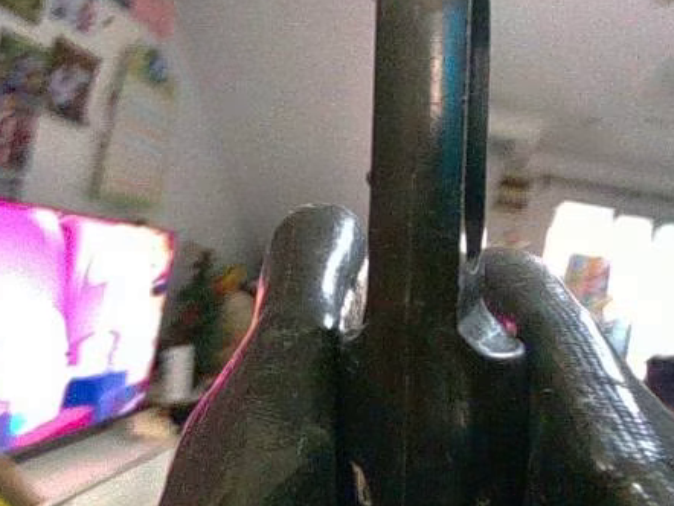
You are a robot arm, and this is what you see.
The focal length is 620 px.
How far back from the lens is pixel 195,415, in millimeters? 64 mm
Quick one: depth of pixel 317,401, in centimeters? 6.2 cm
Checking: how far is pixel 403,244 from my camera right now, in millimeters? 64 mm
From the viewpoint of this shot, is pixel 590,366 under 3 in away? yes
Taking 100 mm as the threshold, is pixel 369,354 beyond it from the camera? no
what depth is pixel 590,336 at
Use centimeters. 6.6 cm
